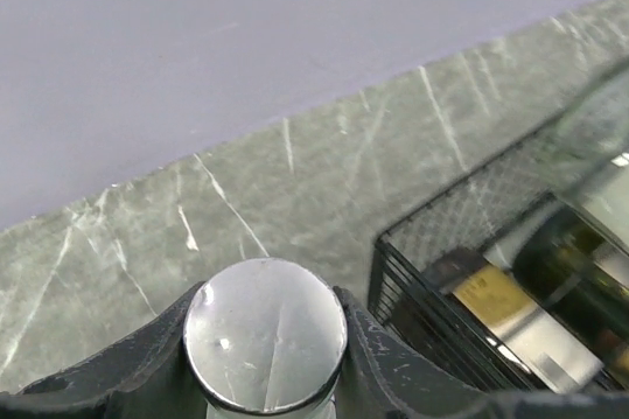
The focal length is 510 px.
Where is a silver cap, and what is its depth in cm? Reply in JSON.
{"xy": [266, 325], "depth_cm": 9.9}
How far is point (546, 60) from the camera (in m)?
0.500
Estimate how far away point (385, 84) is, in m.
0.497
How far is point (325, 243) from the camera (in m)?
0.411
